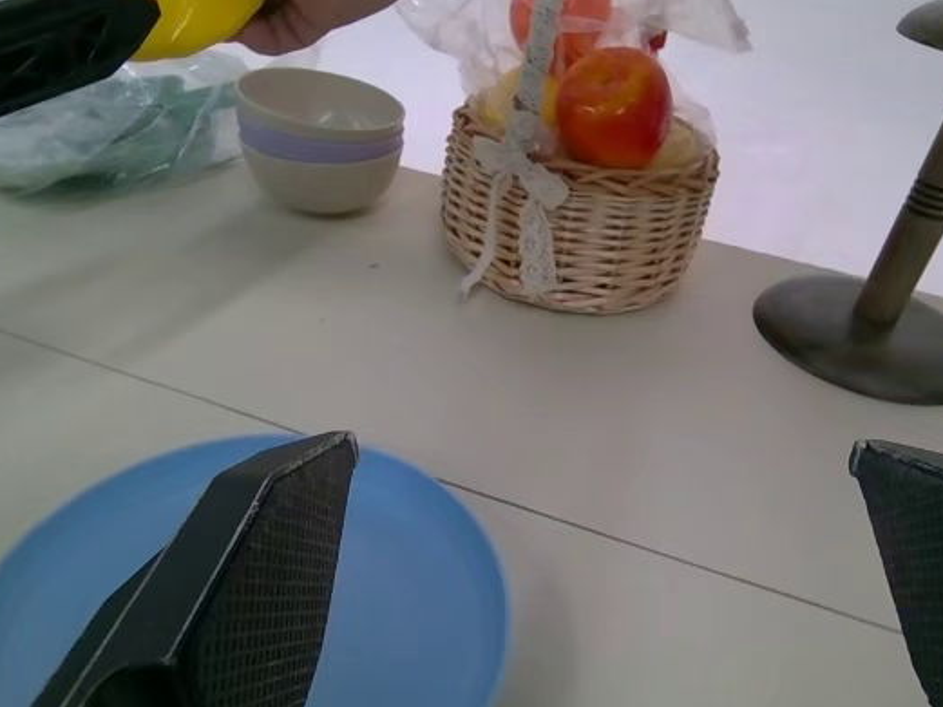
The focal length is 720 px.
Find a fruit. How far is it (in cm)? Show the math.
Pixel: (616, 102)
Edge pixels: (615, 47), (615, 167)
Size in pixels = 167 - 47 = 120 px
True size ~ 7.2 cm
Distance = focal length * true size / size in pixels = 720 * 7.2 / 120 = 43.2 cm
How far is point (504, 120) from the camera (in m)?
0.47
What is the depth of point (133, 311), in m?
0.45
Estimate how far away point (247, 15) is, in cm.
29.6
